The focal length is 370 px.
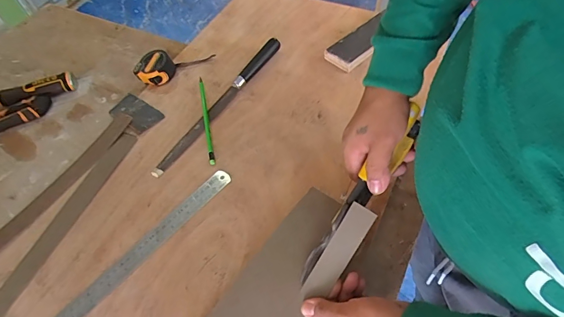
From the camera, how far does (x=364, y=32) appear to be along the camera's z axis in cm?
68.3

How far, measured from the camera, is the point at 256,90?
0.645m

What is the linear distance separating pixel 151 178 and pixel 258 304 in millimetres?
253

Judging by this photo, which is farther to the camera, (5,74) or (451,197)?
(5,74)

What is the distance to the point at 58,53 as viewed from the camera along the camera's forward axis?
0.771m

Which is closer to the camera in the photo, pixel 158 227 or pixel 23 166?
pixel 158 227

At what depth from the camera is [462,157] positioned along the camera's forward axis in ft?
0.918

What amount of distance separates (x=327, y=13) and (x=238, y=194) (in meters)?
0.445

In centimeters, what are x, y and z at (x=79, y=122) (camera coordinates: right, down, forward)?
(-35.3, -6.3, 64.9)

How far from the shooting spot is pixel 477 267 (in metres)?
0.320

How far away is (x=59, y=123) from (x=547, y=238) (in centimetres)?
70.6

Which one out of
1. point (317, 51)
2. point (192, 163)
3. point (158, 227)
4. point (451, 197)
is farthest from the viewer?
point (317, 51)

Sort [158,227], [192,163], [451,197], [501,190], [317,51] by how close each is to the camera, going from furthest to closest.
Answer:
[317,51] > [192,163] > [158,227] > [451,197] > [501,190]

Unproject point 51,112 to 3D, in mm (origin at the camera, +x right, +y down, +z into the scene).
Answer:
(-410, -82, 664)

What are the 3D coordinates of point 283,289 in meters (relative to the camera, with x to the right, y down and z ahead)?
(0.002, 0.152, 0.431)

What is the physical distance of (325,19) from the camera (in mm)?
751

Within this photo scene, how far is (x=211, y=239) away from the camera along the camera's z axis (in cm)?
49.2

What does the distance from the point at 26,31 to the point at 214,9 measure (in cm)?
151.0

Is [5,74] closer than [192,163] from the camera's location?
No

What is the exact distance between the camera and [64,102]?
67.7cm

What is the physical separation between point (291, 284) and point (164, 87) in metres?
0.424

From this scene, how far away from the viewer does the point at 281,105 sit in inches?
24.62

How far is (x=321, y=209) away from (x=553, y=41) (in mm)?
310
